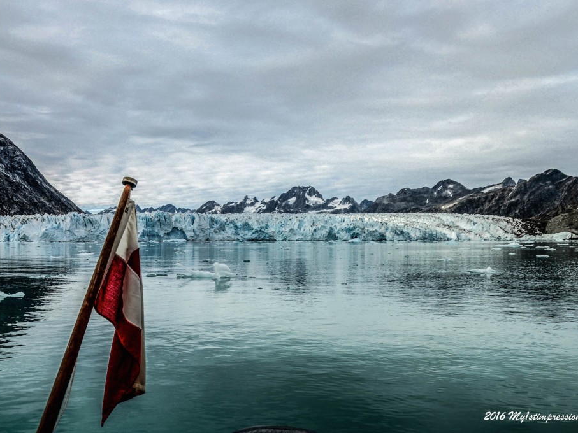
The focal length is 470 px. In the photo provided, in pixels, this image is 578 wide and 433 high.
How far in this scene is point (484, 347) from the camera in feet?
35.7

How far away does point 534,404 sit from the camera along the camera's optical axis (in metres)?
7.38

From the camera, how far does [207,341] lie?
11696 millimetres

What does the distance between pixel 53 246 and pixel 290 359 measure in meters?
66.5

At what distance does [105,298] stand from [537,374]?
8.12m

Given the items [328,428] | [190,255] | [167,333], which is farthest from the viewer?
[190,255]

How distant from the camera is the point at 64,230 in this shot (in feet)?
248

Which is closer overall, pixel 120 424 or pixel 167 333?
pixel 120 424

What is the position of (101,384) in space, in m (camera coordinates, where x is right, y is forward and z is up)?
(-3.37, 8.54, -3.01)

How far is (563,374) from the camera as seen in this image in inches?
351

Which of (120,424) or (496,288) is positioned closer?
(120,424)

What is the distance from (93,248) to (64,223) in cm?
1287

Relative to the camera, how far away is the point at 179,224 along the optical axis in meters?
78.3

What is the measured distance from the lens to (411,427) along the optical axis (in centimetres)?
663

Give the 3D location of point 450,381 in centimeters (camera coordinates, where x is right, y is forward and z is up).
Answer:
(289, 844, -296)

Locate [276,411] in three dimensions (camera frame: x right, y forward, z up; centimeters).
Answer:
(-19, 715, -295)

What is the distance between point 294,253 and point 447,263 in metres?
20.4

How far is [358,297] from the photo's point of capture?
19.3m

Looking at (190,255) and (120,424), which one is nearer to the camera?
(120,424)

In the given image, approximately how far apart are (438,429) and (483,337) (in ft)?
19.8

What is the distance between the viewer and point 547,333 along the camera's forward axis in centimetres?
1235

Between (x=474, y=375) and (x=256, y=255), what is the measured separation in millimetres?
40023

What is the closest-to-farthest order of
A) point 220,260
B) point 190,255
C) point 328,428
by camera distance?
point 328,428 < point 220,260 < point 190,255
